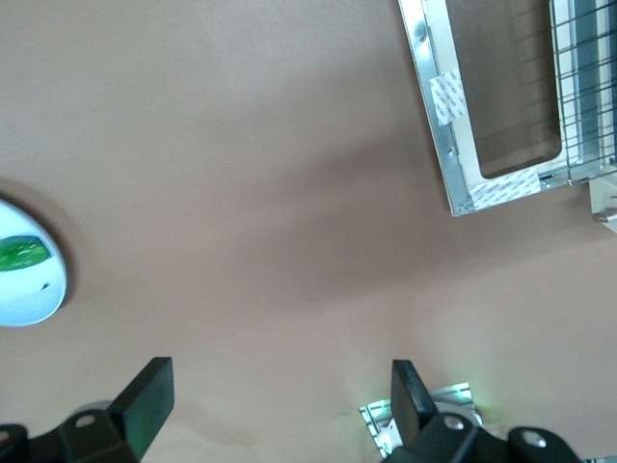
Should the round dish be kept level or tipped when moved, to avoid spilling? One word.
Level
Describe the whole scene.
A pale beige surface fills most of the view, with two black gripper fingers at the bottom edge. A white round dish holding something green sits at the left. A metal-framed object with a wire grid is at the upper right, and a small shiny item lies near the right finger.
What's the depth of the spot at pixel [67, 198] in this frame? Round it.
50 cm.
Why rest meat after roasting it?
Resting lets the juices settle back into the meat so it stays moist when cut.
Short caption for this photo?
Robot gripper above a beige surface
